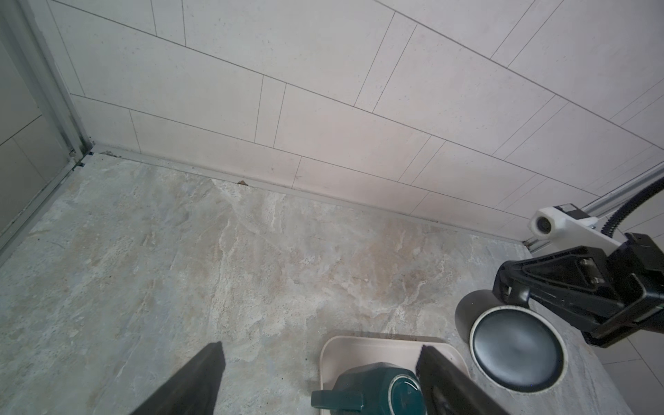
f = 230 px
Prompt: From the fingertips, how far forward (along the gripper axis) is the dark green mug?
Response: approximately 8.2 centimeters

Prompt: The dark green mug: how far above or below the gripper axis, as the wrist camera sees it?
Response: down: 16.9 centimeters

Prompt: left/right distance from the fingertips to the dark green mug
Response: right: 6.3 centimeters

